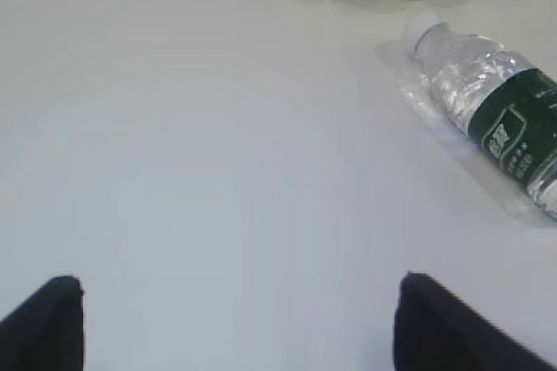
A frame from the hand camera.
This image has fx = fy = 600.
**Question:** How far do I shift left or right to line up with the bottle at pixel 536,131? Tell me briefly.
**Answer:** Taken left-right from the claw, the bottle at pixel 536,131 is located 18.0cm right.

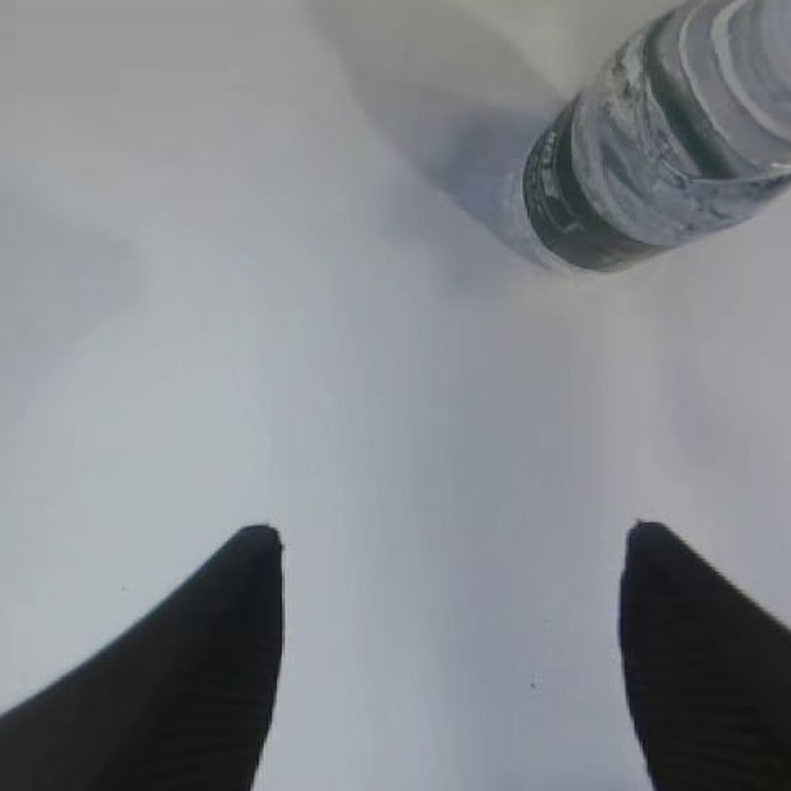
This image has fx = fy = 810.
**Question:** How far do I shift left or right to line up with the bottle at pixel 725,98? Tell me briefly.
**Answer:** Taken left-right from the claw, the bottle at pixel 725,98 is located 6.0cm right.

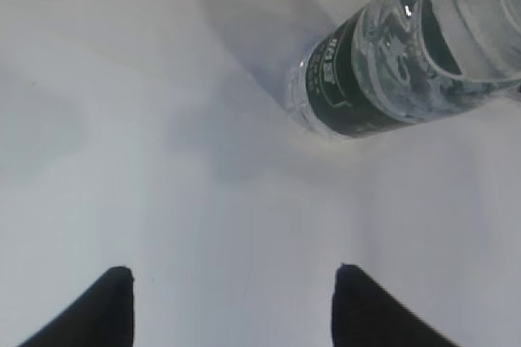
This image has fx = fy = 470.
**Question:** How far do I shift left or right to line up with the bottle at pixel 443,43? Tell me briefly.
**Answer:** Taken left-right from the claw, the bottle at pixel 443,43 is located 7.0cm right.

